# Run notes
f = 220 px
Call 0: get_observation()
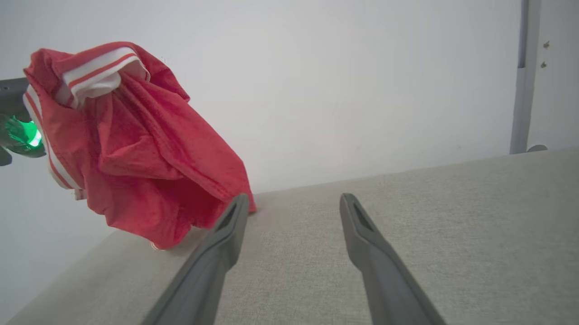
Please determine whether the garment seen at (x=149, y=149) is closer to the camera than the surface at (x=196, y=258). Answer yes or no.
no
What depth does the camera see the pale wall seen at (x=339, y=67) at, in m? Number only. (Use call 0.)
0.465
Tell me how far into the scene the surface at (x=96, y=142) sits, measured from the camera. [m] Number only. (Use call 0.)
0.238
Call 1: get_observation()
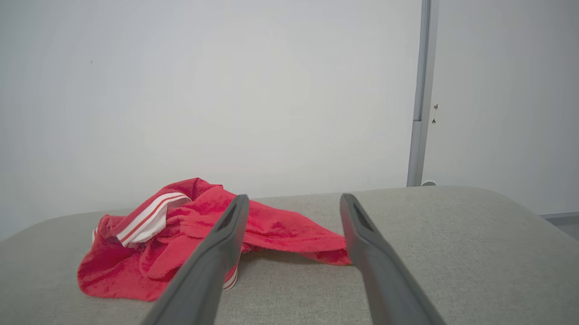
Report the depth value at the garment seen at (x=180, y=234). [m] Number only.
0.282
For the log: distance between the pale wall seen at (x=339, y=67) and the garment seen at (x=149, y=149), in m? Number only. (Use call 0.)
0.386
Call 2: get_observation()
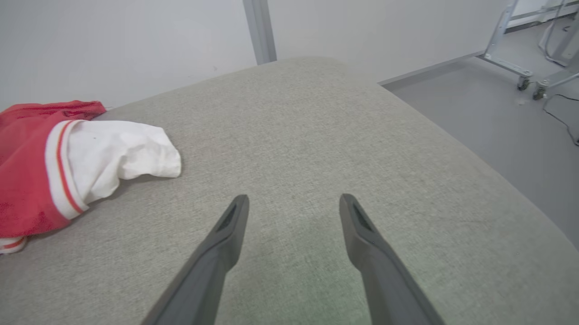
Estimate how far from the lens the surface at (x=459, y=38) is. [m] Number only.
0.846
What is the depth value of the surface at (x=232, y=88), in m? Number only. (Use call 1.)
0.531
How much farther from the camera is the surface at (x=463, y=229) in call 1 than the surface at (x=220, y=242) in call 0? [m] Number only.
0.233
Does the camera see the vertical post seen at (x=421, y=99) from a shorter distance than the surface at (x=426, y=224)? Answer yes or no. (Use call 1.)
no
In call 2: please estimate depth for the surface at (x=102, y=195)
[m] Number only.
0.199
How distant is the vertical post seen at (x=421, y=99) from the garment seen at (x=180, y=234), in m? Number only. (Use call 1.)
0.616
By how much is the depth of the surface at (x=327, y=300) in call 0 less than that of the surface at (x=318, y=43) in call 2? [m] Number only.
0.435
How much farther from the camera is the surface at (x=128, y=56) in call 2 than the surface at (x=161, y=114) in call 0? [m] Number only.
0.184
